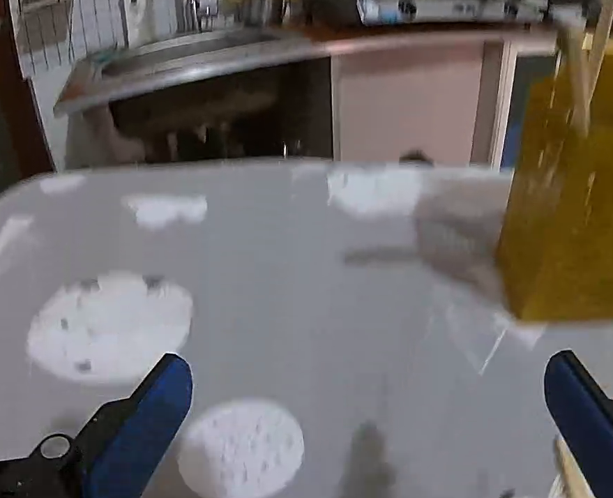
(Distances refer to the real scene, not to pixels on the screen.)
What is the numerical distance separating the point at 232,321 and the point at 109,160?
86.0 centimetres

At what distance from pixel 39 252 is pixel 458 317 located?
1.077ft

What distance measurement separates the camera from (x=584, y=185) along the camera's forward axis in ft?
0.58

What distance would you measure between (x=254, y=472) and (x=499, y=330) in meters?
0.16

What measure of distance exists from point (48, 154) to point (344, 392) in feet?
4.75

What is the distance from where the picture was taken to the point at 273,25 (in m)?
1.18

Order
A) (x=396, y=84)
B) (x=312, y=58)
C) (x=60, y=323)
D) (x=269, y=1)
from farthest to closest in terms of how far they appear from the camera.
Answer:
(x=269, y=1) > (x=396, y=84) > (x=312, y=58) > (x=60, y=323)

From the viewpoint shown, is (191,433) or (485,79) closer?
(191,433)

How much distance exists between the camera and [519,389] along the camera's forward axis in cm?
20.1

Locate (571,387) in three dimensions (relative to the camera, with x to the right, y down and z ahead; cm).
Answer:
(6.1, 3.4, 8.4)

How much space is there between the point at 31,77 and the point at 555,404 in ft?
4.97

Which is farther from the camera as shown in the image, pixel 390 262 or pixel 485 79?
pixel 485 79

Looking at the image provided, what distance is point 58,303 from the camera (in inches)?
10.65

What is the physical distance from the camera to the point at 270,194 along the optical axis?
363 millimetres

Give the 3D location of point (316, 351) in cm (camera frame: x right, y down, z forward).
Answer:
(0.5, 5.7, 23.5)

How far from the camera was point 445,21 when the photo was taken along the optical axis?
105.5 cm

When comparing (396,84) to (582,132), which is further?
(396,84)

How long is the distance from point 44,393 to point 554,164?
1.030ft

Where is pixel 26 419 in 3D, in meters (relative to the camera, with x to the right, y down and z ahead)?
(-0.166, 0.098, 0.197)

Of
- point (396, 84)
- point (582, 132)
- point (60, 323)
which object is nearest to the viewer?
point (582, 132)

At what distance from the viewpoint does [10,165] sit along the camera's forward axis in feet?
4.01

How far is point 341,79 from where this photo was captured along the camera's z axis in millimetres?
988

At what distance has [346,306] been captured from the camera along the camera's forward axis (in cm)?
26.0
